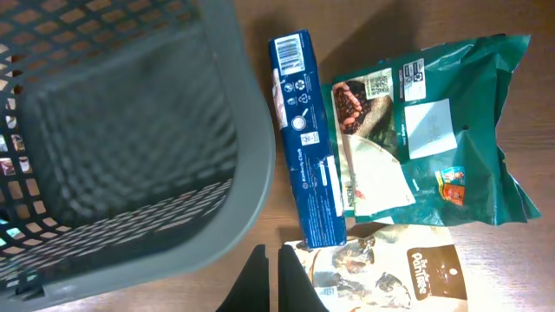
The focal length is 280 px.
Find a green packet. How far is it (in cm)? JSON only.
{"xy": [413, 108], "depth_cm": 30.7}
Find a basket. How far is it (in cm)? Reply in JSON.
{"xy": [137, 152], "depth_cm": 42.3}
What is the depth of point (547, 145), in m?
0.37
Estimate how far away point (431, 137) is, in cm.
29.3
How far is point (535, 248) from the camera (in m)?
0.38
